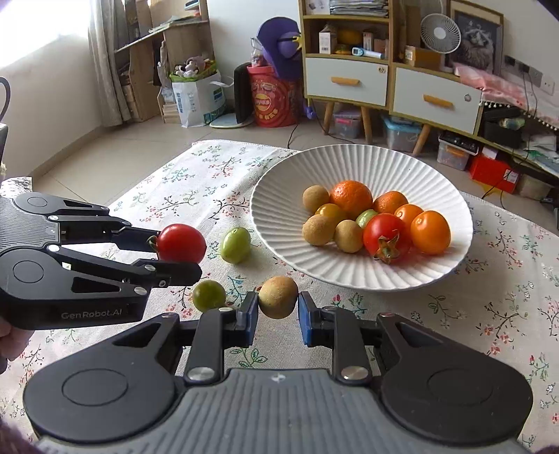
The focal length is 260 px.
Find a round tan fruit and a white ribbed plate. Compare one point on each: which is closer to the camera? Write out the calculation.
Round tan fruit: pixel (278, 297), depth ≈ 13.1 cm
White ribbed plate: pixel (349, 164), depth ≈ 28.9 cm
Comparison: 13.1 < 28.9
Answer: round tan fruit
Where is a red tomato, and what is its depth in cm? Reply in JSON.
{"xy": [386, 235], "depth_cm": 17.4}
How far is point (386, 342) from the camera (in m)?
0.075
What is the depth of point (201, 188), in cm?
33.7
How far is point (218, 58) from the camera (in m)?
1.382
